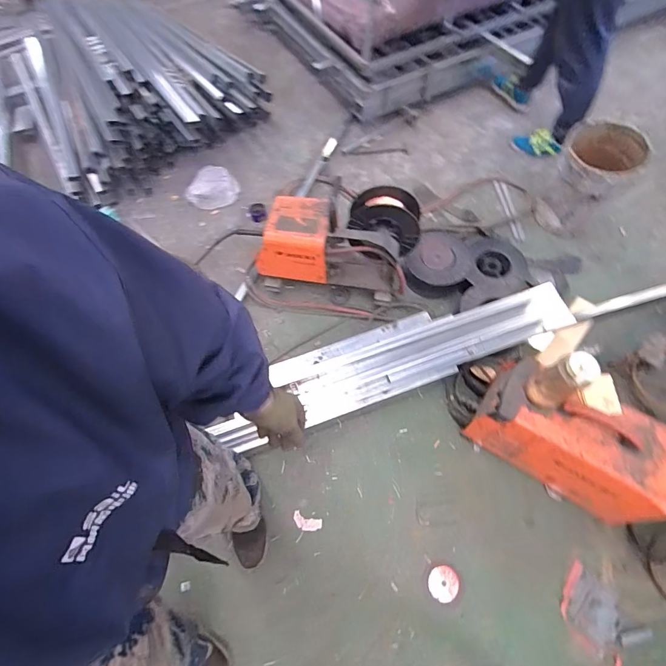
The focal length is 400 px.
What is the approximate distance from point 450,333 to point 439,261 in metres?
0.361

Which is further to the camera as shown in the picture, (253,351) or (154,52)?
(154,52)

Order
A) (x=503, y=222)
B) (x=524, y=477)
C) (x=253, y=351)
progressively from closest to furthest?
(x=253, y=351), (x=524, y=477), (x=503, y=222)

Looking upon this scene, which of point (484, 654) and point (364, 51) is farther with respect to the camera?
point (364, 51)

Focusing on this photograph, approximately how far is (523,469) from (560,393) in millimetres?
361

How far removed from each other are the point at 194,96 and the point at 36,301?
1.953 m

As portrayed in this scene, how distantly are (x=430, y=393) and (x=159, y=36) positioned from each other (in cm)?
210.4

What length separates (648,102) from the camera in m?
1.932

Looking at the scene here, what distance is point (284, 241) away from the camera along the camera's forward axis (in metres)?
1.314

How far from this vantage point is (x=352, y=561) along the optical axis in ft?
3.754

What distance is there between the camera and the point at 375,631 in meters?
1.074

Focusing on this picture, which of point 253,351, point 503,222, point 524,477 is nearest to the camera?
point 253,351

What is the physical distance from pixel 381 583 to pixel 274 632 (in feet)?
1.036

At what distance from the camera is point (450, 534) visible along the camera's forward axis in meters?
1.160

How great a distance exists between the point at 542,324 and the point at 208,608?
1309mm

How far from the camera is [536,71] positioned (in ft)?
6.039

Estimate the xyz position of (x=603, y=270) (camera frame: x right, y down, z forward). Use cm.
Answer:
(106.8, -24.6, 156.2)

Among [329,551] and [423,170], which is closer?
[329,551]

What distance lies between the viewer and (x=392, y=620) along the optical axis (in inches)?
42.60

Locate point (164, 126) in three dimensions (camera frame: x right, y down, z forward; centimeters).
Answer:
(-71.7, -87.7, 167.8)

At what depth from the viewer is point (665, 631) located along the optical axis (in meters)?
1.004

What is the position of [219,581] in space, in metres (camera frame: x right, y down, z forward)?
(-0.323, 0.709, 1.128)

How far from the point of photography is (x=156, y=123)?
166.4cm
